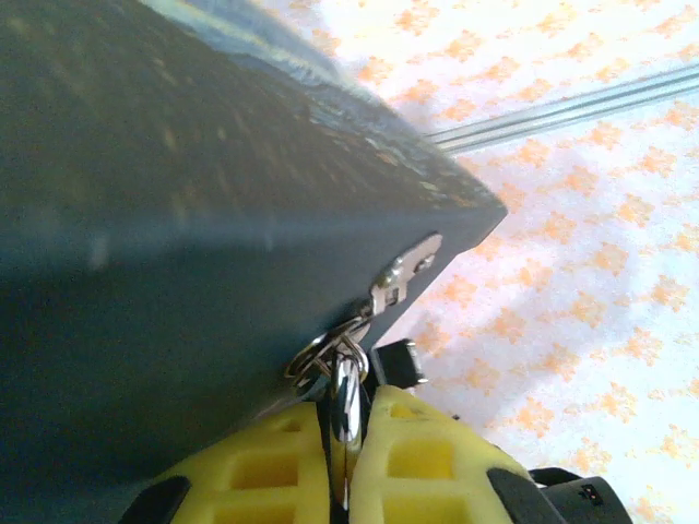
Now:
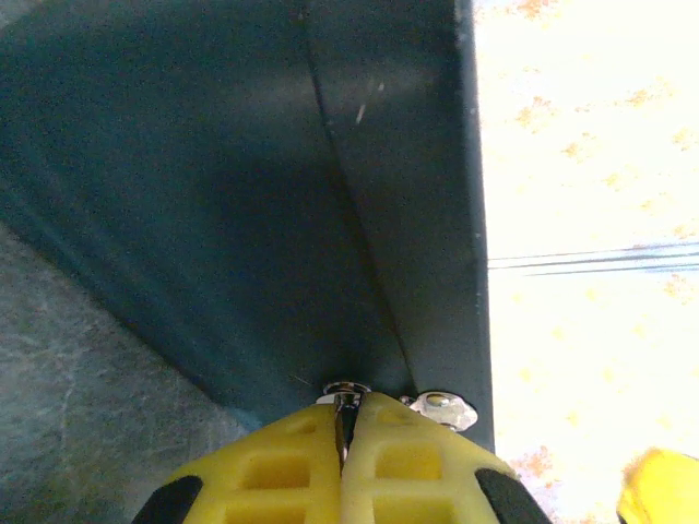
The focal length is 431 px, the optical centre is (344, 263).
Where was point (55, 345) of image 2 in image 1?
out of view
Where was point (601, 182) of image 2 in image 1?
[444, 53]
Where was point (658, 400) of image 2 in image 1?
[520, 259]
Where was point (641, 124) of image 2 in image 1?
out of view
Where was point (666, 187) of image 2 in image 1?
[507, 50]
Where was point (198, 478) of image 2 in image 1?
on the gripper
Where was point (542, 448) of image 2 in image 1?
[427, 324]
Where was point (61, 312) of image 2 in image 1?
out of view
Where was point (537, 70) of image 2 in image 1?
out of view
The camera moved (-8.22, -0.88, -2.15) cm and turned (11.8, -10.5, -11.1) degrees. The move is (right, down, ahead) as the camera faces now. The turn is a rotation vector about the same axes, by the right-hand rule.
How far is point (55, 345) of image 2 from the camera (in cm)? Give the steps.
In image 1: out of view, so can't triangulate
Depth by eye ≈ 7.6 cm
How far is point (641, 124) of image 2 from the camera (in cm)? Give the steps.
In image 1: out of view, so can't triangulate
Depth by eye ≈ 52.5 cm
